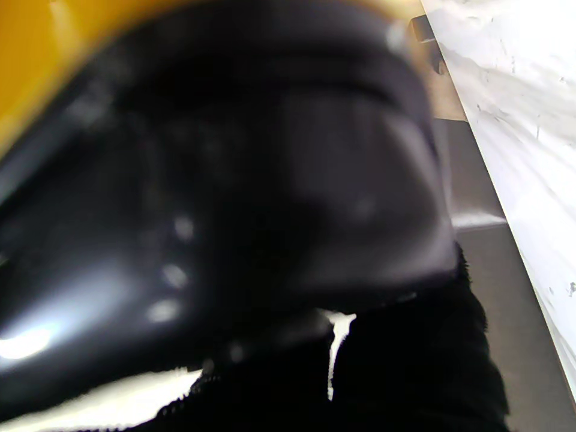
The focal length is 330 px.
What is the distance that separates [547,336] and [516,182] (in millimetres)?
193

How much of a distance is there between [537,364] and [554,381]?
2.2 cm

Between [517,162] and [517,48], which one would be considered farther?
[517,162]

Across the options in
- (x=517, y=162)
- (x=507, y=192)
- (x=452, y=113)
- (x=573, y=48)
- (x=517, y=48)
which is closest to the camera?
(x=573, y=48)

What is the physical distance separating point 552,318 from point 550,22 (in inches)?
12.35

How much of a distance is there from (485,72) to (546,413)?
42.4cm

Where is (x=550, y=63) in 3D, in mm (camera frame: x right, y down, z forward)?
(218, -126, 272)

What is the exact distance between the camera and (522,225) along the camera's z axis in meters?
0.42

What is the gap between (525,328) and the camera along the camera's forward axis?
16.07 inches

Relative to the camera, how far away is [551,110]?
287 millimetres

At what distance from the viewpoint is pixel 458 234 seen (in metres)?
0.49

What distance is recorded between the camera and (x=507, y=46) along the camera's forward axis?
35.2 centimetres

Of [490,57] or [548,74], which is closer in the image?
[548,74]

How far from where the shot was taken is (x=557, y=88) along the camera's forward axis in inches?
10.59

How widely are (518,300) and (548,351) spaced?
66 millimetres

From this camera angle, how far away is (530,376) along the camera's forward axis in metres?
0.38

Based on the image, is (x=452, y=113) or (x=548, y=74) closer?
(x=548, y=74)

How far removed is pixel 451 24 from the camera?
0.56 metres

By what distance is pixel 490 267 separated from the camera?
1.496 ft

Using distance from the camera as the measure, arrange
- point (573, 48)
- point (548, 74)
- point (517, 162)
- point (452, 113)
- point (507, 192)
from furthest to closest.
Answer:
point (452, 113), point (507, 192), point (517, 162), point (548, 74), point (573, 48)

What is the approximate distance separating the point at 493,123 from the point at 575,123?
212mm

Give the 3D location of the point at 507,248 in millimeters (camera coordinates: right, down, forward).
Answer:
(310, 47, 463)

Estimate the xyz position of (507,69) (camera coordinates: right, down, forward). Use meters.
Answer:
(0.243, -0.161, 0.364)
